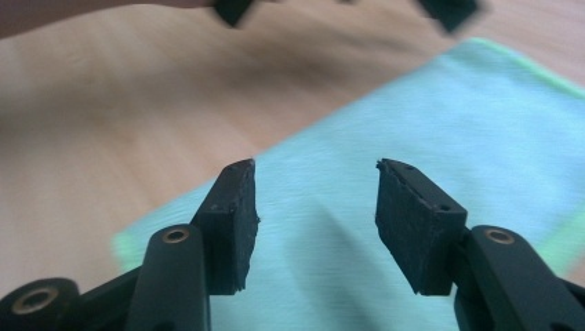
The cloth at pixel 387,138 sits 175mm from the camera.
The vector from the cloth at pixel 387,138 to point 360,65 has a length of 73mm.
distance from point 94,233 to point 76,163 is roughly 53mm
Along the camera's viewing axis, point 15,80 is 228mm out.
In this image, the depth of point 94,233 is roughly 146mm.
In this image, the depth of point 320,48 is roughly 234mm.
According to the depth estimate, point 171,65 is 231mm from the camera.
